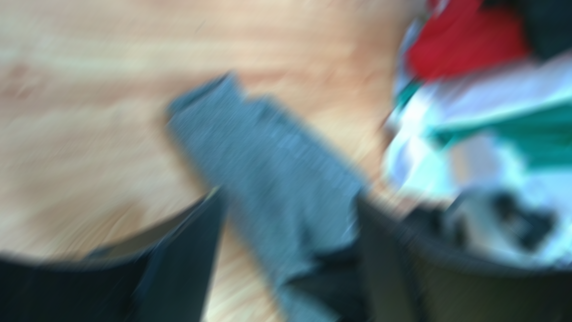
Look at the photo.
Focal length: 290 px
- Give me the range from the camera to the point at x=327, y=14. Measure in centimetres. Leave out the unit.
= 35.6
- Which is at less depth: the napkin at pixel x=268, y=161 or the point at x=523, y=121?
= napkin at pixel x=268, y=161
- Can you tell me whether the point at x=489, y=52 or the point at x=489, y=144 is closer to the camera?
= point at x=489, y=144
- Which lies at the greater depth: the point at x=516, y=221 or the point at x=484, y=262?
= point at x=516, y=221
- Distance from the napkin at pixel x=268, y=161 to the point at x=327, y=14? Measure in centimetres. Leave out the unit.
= 23.0
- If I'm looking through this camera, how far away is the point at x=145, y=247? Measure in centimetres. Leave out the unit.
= 7.8
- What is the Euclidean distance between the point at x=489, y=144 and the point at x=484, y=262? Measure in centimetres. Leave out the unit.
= 10.2
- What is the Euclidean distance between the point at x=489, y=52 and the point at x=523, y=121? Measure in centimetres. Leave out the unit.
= 9.7
